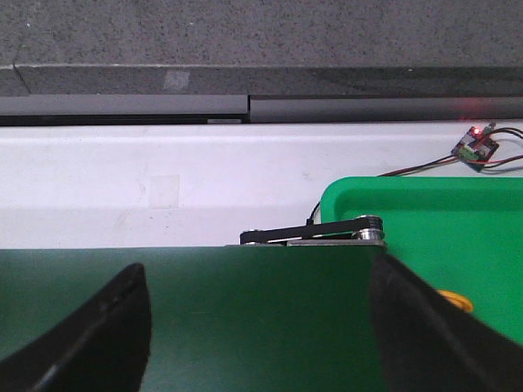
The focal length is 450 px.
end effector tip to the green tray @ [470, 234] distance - 0.373 m
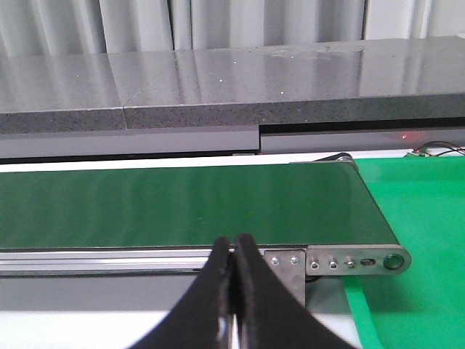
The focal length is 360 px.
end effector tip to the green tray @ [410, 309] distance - 0.265 m
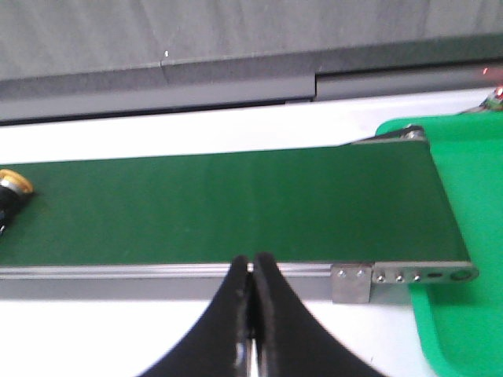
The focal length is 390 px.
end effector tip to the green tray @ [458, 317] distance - 0.307 m
